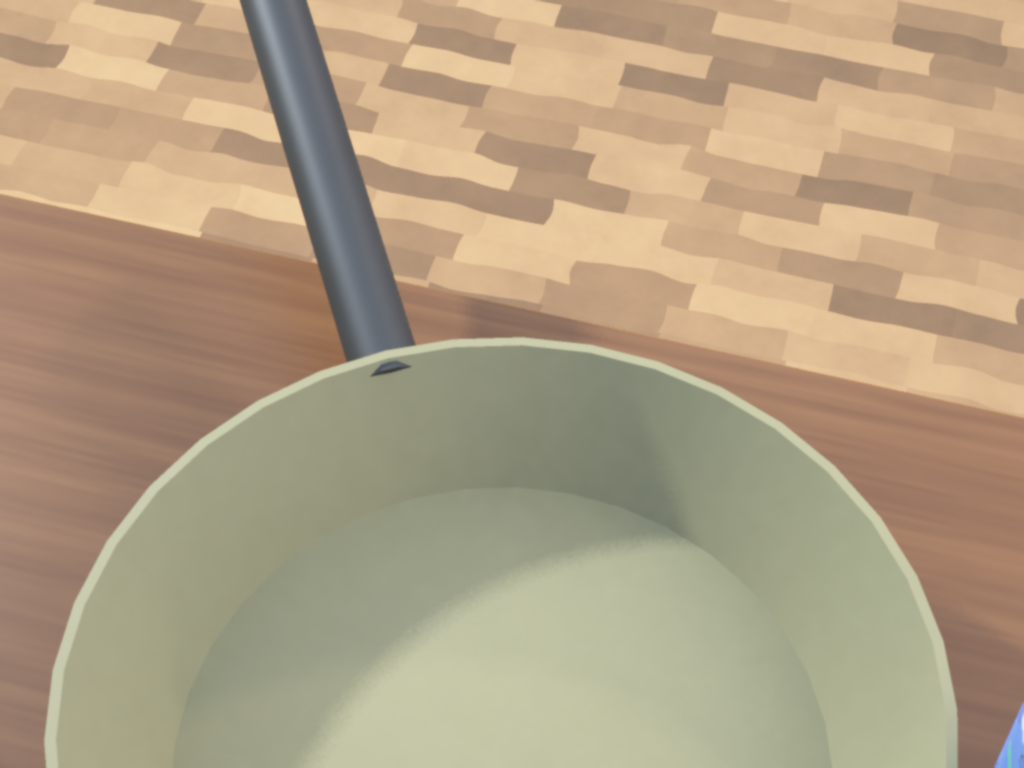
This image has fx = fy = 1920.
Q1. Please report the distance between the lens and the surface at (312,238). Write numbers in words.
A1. sixty-one centimetres

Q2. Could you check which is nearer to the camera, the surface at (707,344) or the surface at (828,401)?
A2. the surface at (828,401)

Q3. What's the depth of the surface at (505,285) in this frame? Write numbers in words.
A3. one hundred sixty-three centimetres

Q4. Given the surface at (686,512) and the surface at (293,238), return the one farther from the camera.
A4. the surface at (293,238)

